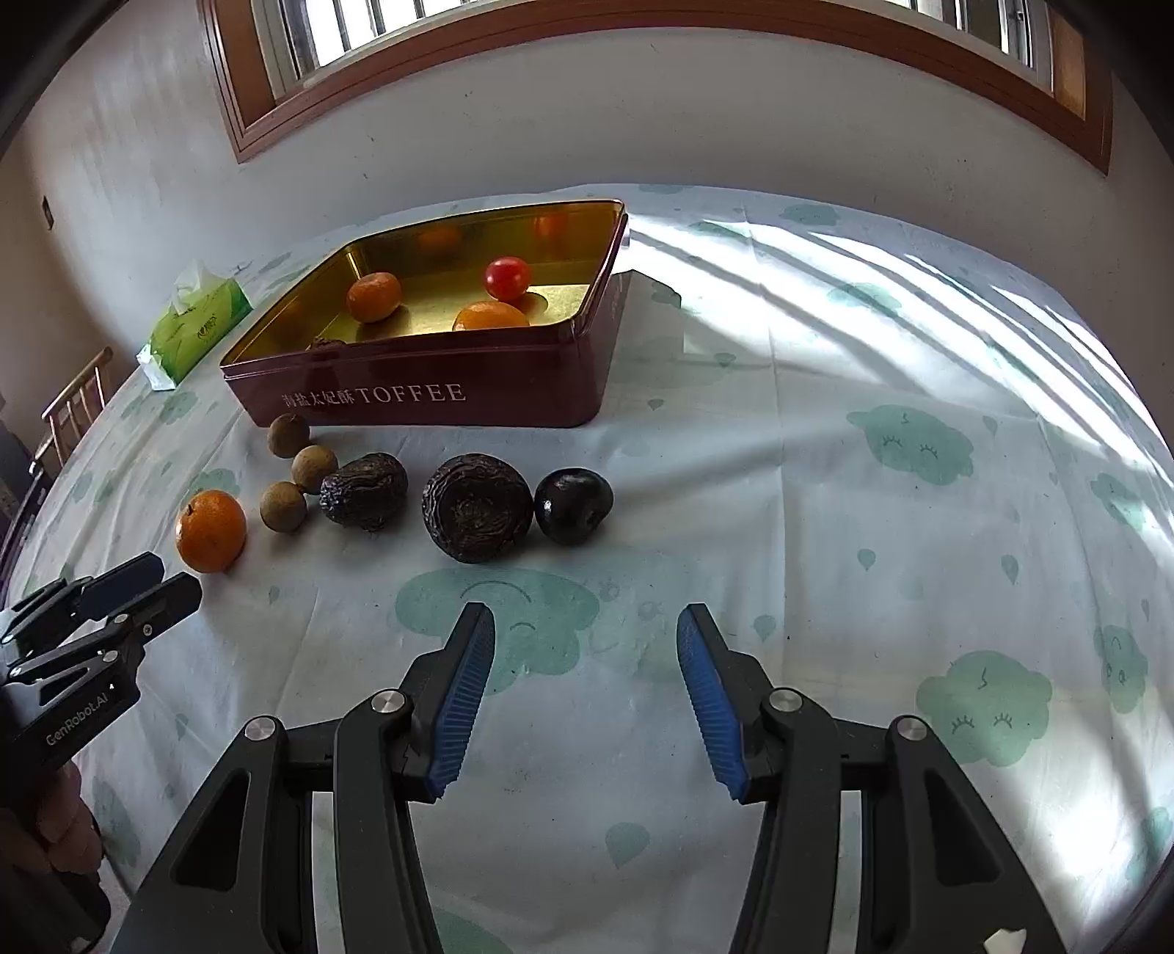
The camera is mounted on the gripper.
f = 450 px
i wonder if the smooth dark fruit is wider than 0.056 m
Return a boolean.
False

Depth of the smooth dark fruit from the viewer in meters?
0.149 m.

